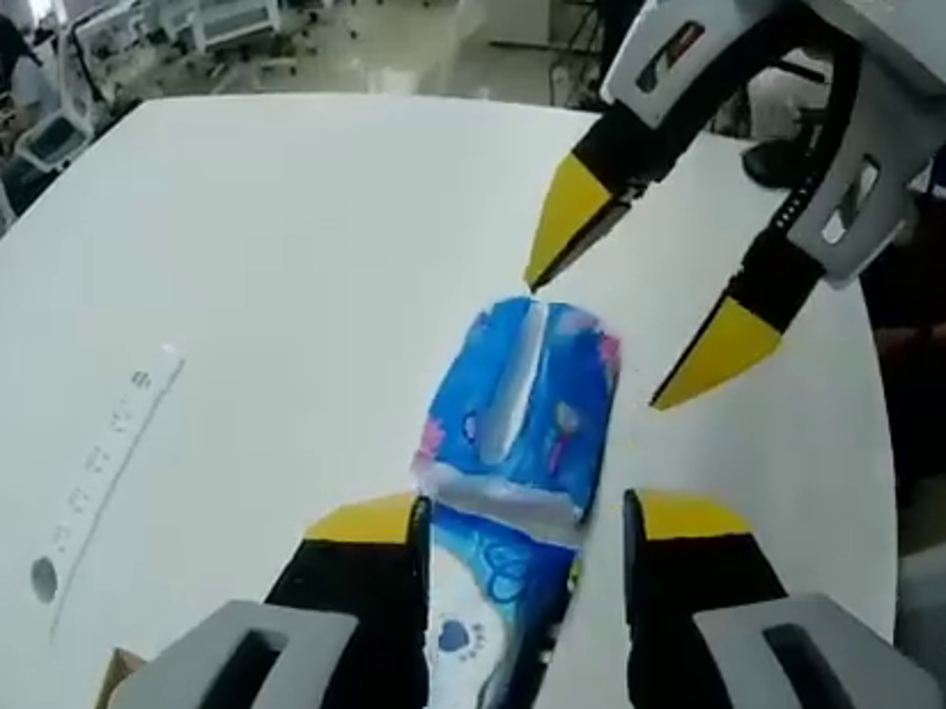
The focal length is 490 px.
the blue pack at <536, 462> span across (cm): 10.0
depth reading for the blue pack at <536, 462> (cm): 23.8
